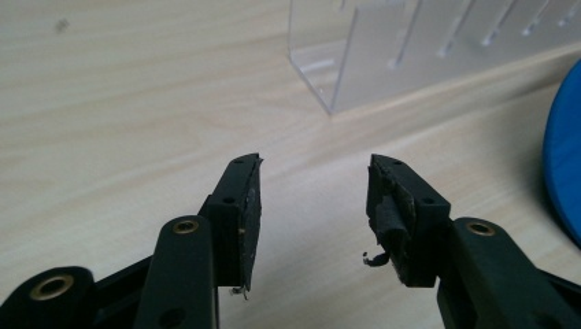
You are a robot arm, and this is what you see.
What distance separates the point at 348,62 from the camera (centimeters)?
16.1 centimeters

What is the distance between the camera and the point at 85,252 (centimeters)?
13.3 centimeters

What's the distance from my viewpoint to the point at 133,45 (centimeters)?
22.0 centimeters

